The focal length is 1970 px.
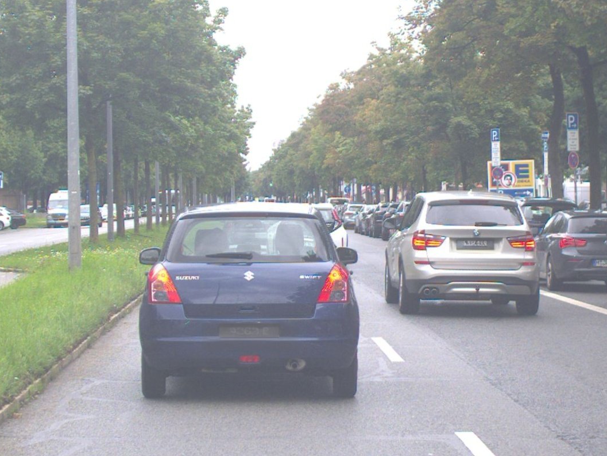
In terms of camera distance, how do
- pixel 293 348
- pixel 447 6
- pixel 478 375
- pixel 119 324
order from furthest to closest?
pixel 447 6
pixel 119 324
pixel 478 375
pixel 293 348

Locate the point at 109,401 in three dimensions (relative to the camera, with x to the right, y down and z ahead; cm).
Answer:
(-146, 130, 1480)

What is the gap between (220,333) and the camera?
14.0 meters

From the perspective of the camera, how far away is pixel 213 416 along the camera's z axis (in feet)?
45.4

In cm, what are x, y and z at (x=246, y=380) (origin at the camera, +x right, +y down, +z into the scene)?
(-43, 112, 1459)

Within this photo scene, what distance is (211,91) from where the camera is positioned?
53.3 meters

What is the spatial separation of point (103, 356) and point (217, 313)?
523cm

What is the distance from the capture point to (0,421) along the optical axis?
1245cm

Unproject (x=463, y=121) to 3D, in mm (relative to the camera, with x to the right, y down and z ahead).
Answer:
(5929, -3918, 72927)

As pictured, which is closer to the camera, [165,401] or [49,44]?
[165,401]

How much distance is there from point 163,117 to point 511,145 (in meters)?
11.5

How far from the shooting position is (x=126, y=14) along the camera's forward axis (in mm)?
53990

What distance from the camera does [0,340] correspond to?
579 inches

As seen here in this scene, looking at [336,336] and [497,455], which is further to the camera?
[336,336]

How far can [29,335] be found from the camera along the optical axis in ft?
53.3

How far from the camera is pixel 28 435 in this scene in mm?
12692

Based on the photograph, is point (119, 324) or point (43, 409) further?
point (119, 324)

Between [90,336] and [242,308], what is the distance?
517cm

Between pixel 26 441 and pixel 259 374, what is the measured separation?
7.23 feet

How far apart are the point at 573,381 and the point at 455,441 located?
449 cm

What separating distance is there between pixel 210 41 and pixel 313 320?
126 ft

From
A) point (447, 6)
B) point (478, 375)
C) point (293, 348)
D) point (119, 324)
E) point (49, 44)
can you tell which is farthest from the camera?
point (447, 6)

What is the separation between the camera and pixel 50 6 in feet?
164
